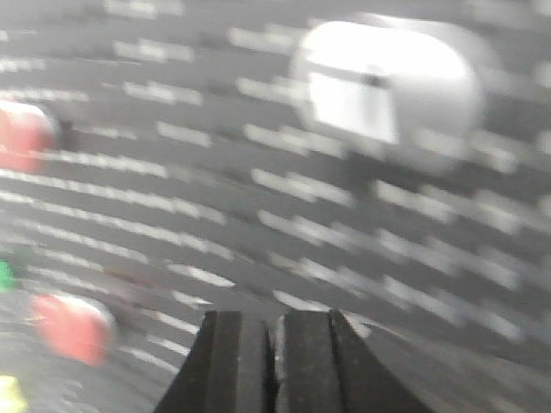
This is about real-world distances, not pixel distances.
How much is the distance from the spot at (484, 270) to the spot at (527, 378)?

As the crow flies, the spot at (484, 270) to the spot at (527, 378) is 1.3 in.

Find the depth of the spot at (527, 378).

From the lens, the spot at (527, 378) is about 6.3 in away.

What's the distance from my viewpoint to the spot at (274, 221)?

The spot at (274, 221) lies at roughly 8.2 in from the camera.

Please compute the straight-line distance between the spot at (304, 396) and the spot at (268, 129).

The spot at (268, 129) lies at a distance from the spot at (304, 396) of about 4.9 in.

